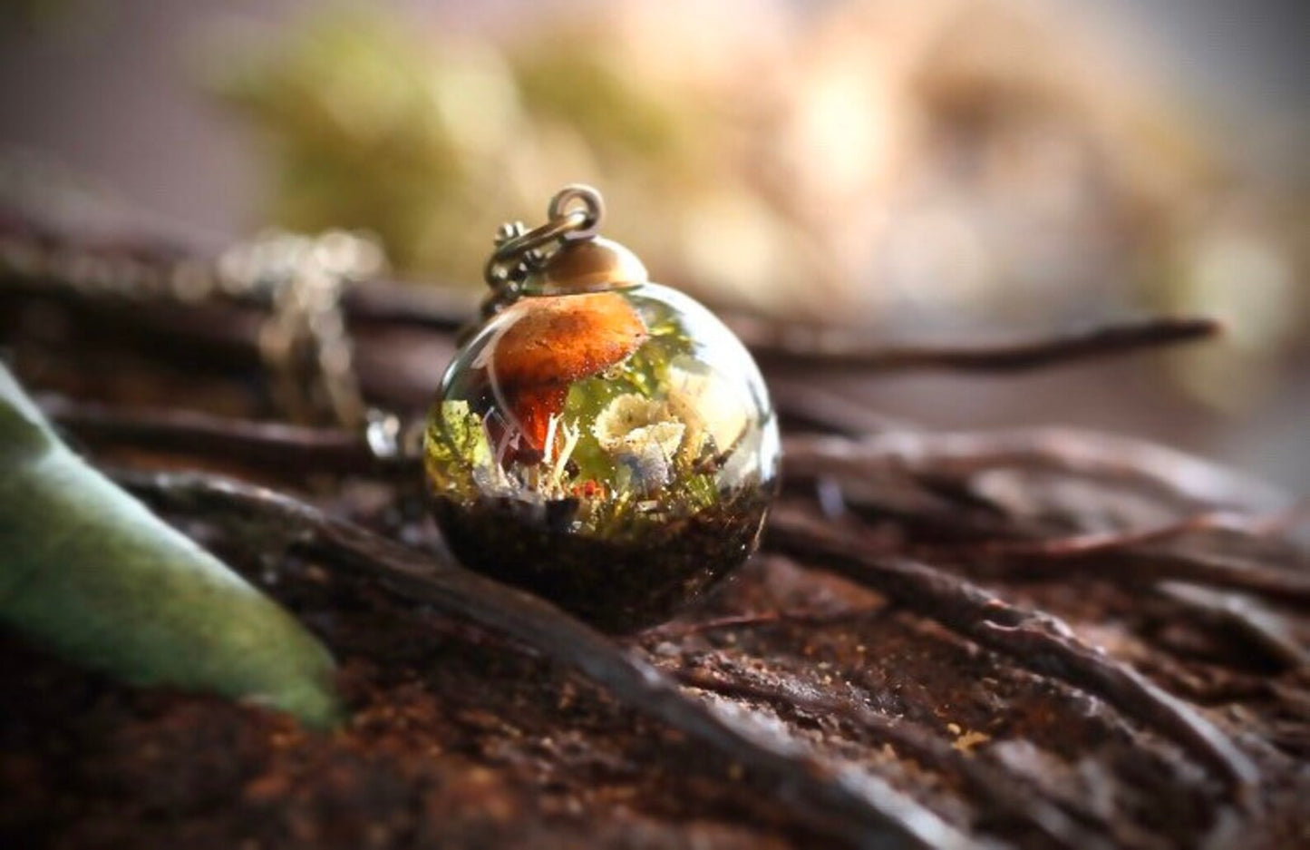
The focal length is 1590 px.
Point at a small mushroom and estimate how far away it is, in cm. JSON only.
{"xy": [553, 359], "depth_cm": 9.0}
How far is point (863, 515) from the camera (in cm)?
12.8
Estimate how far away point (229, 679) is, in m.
0.085
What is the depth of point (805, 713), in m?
0.090
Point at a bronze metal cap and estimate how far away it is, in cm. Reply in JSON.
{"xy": [587, 268], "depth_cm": 9.4}
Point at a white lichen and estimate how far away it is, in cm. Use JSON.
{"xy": [641, 438], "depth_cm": 9.0}
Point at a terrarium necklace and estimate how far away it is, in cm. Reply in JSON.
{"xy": [600, 431], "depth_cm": 8.9}
